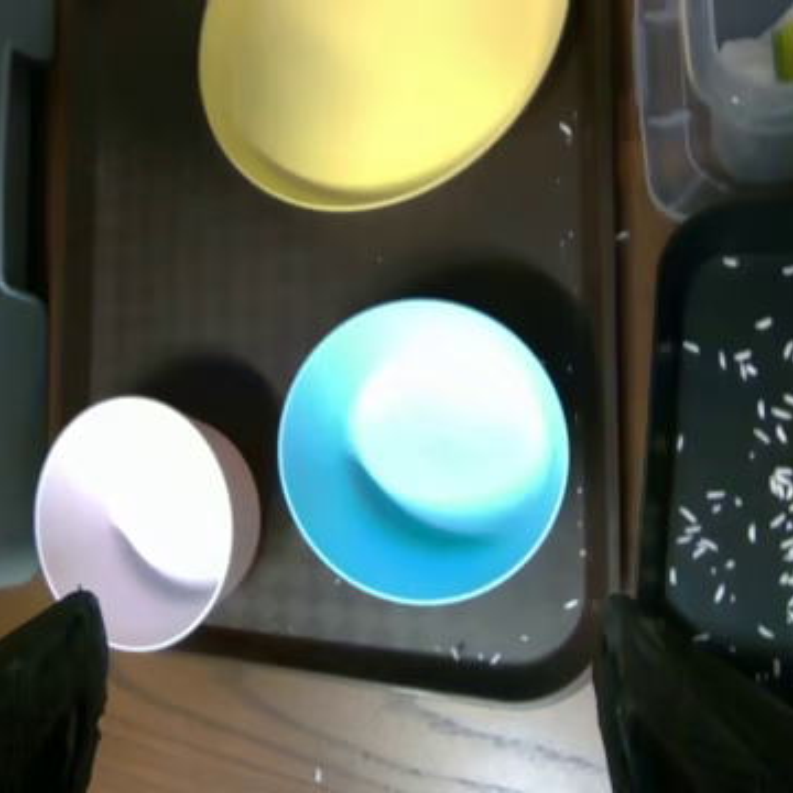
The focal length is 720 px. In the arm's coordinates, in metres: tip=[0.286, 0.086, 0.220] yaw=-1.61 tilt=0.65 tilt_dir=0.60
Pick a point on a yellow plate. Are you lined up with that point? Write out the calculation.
Yellow plate: pixel (364, 91)
Where the gripper would land if it went straight down: (558, 520)
Offset right in the image ≈ -0.091 m
Offset up in the image ≈ 0.202 m
Image right, in the arm's axes = (cos(yaw), sin(yaw)) = (cos(-1.61), sin(-1.61)) = (-0.039, -0.999)
Image up, in the arm's axes = (-sin(yaw), cos(yaw)) = (0.999, -0.039)
Move = offset right × image right + offset up × image up = -0.091 × (-0.039, -0.999) + 0.202 × (0.999, -0.039) = (0.205, 0.083) m
New position = tip + move = (0.286, 0.086) + (0.205, 0.083) = (0.491, 0.169) m
Distance to move = √(0.205² + 0.083²) = 0.221 m
Lined up (within 0.02 m)? 0.221 ≥ 0.02, so no
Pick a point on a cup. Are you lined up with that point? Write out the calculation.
Cup: pixel (144, 498)
Where the gripper would land if it went straight down: (558, 520)
Offset right in the image ≈ -0.219 m
Offset up in the image ≈ -0.001 m
Image right, in the arm's axes = (cos(yaw), sin(yaw)) = (cos(-1.61), sin(-1.61)) = (-0.039, -0.999)
Image up, in the arm's axes = (-sin(yaw), cos(yaw)) = (0.999, -0.039)
Move = offset right × image right + offset up × image up = -0.219 × (-0.039, -0.999) + (-0.001) × (0.999, -0.039) = (0.008, 0.219) m
New position = tip + move = (0.286, 0.086) + (0.008, 0.219) = (0.294, 0.305) m
Distance to move = √(0.008² + 0.219²) = 0.219 m
Lined up (within 0.02 m)? 0.219 ≥ 0.02, so no
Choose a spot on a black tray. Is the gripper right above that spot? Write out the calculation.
Black tray: pixel (227, 276)
Where the gripper would land if it went straight down: (558, 520)
Offset right in the image ≈ -0.171 m
Offset up in the image ≈ 0.118 m
Image right, in the arm's axes = (cos(yaw), sin(yaw)) = (cos(-1.61), sin(-1.61)) = (-0.039, -0.999)
Image up, in the arm's axes = (-sin(yaw), cos(yaw)) = (0.999, -0.039)
Move = offset right × image right + offset up × image up = -0.171 × (-0.039, -0.999) + 0.118 × (0.999, -0.039) = (0.125, 0.166) m
New position = tip + move = (0.286, 0.086) + (0.125, 0.166) = (0.411, 0.252) m
Distance to move = √(0.125² + 0.166²) = 0.208 m
Lined up (within 0.02 m)? 0.208 ≥ 0.02, so no
